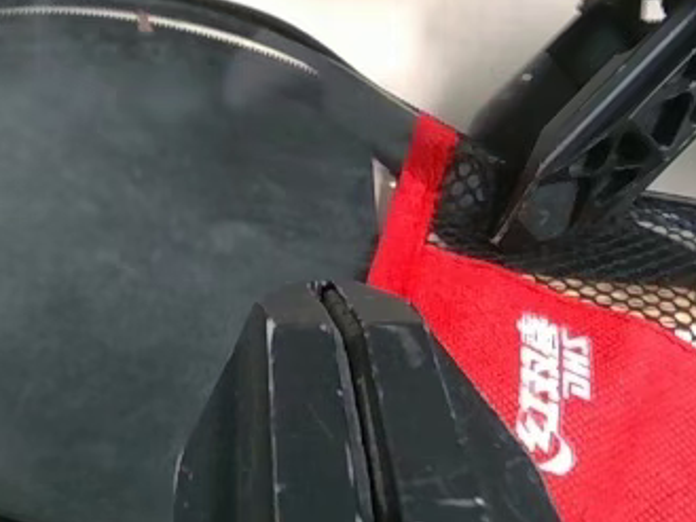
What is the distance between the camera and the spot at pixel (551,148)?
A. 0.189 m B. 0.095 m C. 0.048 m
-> A.
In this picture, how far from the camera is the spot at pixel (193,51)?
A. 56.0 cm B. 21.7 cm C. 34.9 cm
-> B.
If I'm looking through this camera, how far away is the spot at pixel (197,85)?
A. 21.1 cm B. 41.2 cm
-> A.
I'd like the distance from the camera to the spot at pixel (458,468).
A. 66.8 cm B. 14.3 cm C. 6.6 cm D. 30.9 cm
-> C.
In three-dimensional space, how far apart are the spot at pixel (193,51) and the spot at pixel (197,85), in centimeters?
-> 1.3 cm
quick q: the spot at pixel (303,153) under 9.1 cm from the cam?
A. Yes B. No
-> B.
